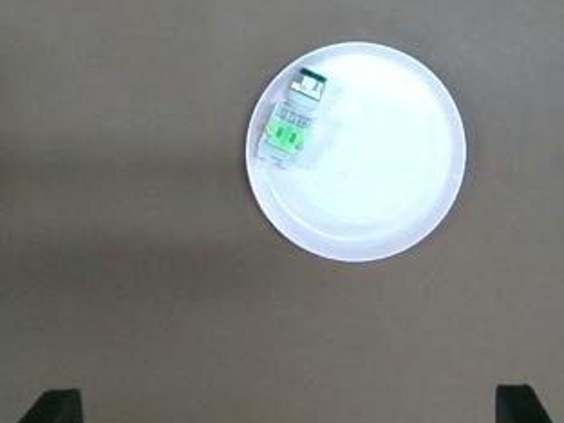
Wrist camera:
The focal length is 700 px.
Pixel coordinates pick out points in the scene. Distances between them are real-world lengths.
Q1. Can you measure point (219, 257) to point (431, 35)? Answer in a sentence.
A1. The actual distance between point (219, 257) and point (431, 35) is close to 26.5 centimetres.

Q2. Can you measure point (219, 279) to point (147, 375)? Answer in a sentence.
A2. The actual distance between point (219, 279) and point (147, 375) is close to 10.9 centimetres.

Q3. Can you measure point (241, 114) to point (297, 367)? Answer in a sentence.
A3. The actual distance between point (241, 114) and point (297, 367) is close to 22.9 centimetres.

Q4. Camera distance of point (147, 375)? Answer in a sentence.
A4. Looking through the camera, point (147, 375) is about 64.5 centimetres away.

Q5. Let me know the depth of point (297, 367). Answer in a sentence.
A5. Measured from the camera, point (297, 367) is 63.6 centimetres away.

